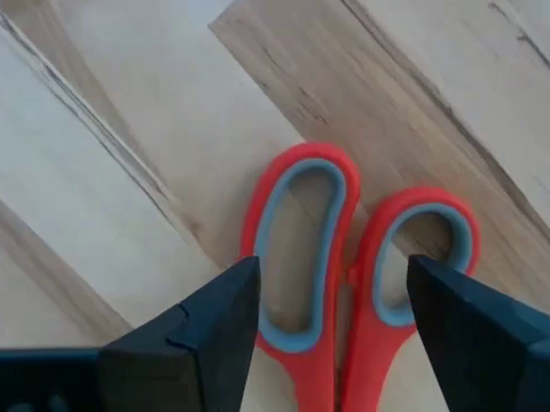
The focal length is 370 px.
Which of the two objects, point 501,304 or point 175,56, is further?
point 175,56

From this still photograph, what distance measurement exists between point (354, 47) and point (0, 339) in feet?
0.524

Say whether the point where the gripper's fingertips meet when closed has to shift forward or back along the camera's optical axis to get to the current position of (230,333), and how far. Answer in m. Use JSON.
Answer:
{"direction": "back", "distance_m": 0.032}

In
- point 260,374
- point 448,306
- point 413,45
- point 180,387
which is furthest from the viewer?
point 260,374

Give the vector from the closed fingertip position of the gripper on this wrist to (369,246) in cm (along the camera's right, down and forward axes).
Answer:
(1.2, -0.6, 1.1)

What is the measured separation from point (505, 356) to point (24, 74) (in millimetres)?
152

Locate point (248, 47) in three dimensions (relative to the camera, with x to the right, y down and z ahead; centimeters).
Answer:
(-0.8, -5.0, 11.9)

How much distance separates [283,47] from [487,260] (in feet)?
0.328

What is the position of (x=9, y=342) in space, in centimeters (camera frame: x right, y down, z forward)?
(-9.5, 4.9, 14.0)

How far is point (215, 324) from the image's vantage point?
0.220ft

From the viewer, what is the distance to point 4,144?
12.9 cm

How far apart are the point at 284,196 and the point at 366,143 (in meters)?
0.032

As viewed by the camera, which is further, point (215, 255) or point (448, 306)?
point (215, 255)

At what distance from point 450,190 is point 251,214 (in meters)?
0.068

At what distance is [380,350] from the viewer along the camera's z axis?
0.123 metres

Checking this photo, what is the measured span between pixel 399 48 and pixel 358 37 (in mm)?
14

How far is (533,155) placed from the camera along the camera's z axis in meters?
0.118

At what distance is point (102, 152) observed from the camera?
0.127 m

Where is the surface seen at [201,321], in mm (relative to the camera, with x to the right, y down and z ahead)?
(-13, 21, 68)

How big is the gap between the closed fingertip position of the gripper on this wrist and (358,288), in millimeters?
19

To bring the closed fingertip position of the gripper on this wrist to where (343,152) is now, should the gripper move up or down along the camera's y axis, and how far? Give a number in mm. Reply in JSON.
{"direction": "up", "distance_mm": 36}

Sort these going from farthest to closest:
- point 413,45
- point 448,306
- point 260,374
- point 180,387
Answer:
point 260,374
point 413,45
point 448,306
point 180,387

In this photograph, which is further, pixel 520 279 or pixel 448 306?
pixel 520 279

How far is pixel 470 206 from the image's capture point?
0.122 meters

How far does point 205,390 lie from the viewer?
0.206 ft

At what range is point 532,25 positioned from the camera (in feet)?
0.367

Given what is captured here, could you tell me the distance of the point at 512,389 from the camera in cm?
5.9
